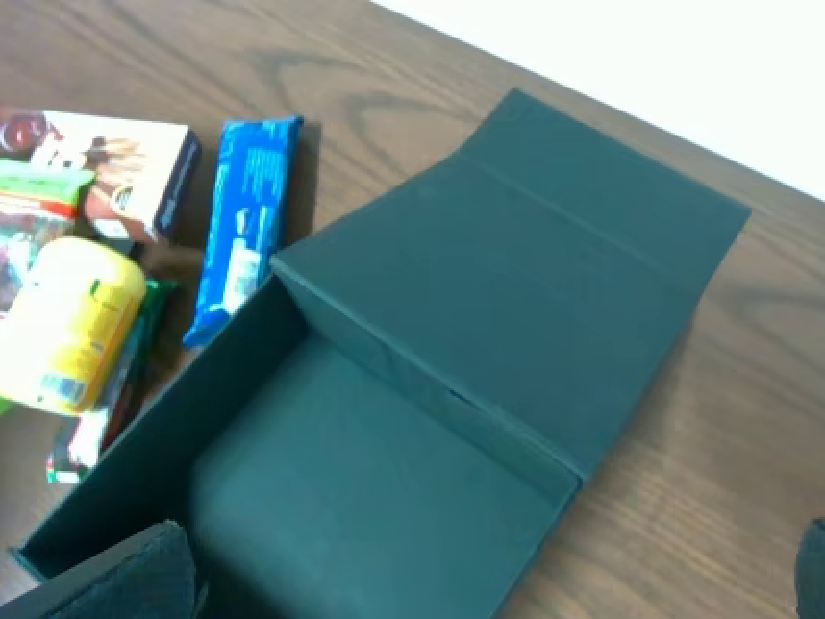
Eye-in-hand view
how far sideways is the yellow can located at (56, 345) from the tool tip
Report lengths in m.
Lining my fingers up with the yellow can located at (56, 345) takes a sideways move of 0.229 meters left.
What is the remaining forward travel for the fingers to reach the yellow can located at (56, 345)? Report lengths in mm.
The approach-axis offset between the TCP and the yellow can located at (56, 345) is 225 millimeters.
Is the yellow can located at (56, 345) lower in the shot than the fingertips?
No.
